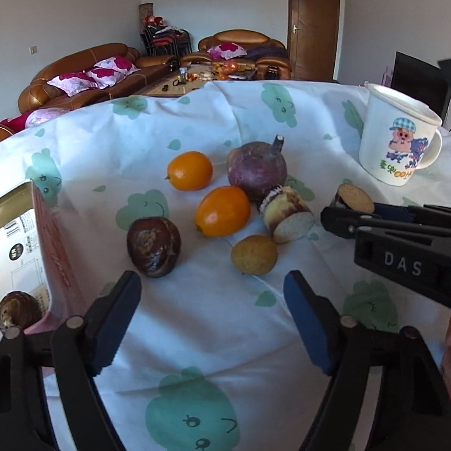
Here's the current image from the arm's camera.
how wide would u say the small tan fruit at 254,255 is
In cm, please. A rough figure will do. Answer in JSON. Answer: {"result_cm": 3}
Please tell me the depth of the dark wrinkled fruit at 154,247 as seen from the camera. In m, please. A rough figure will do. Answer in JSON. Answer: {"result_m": 0.14}
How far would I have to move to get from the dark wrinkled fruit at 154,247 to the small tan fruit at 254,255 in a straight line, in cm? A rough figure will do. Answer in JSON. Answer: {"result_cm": 6}
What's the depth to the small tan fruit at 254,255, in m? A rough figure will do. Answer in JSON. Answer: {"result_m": 0.14}
